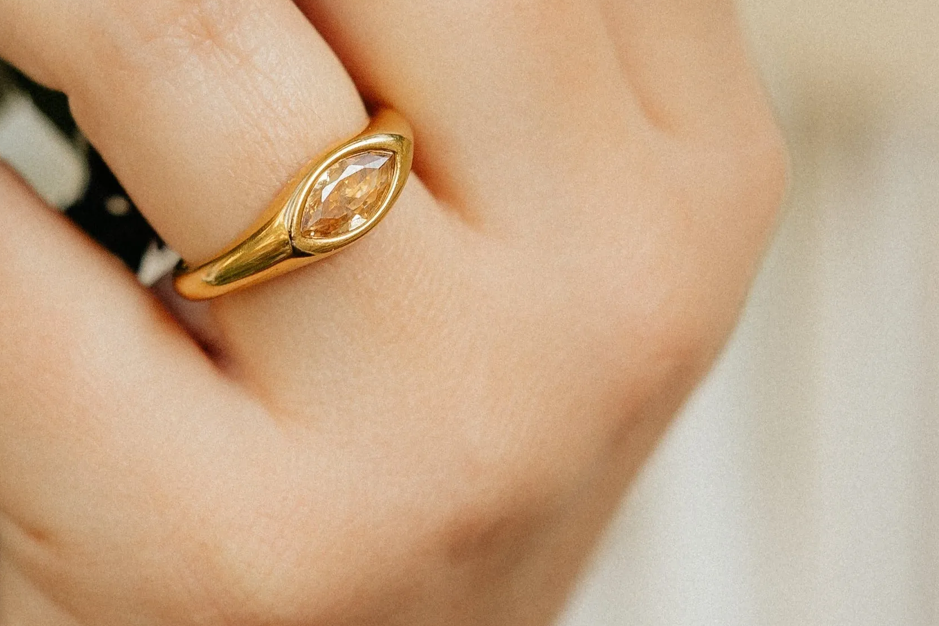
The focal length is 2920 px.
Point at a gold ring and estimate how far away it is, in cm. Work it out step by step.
Position in the image: (315, 213)
Edges: (195, 298), (411, 139)
Apparent span = √((411 − 195)² + (298 − 139)²) = 268 px
Actual span ≈ 1.9 cm
Depth = focal length × actual span ÷ apparent span = 2920 × 1.9 ÷ 268 = 20.7 cm
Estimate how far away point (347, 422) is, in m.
0.219
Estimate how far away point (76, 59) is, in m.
0.215
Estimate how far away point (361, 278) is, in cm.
21.5
